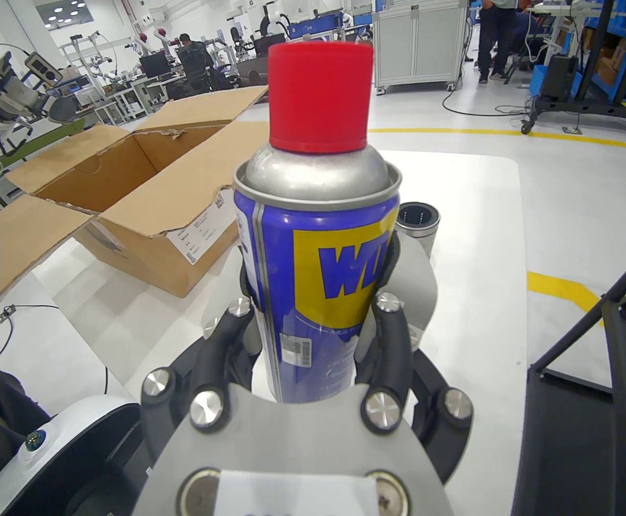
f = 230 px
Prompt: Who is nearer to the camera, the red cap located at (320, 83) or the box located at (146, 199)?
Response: The red cap.

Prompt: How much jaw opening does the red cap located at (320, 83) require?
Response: About 3 centimetres.

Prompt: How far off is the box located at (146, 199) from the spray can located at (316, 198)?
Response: About 23 centimetres.

